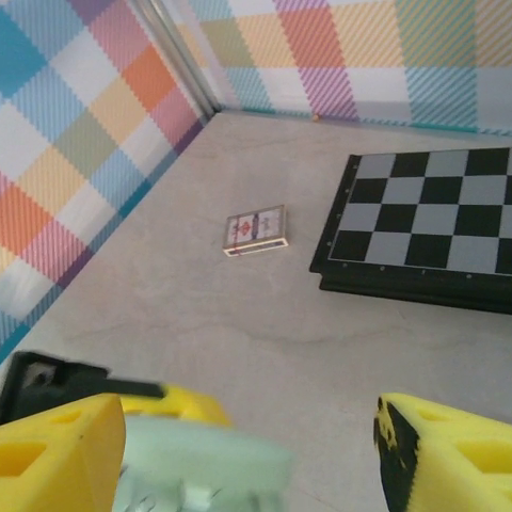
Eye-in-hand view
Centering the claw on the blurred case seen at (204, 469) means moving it 1.1 centimeters to the left and 2.2 centimeters down.
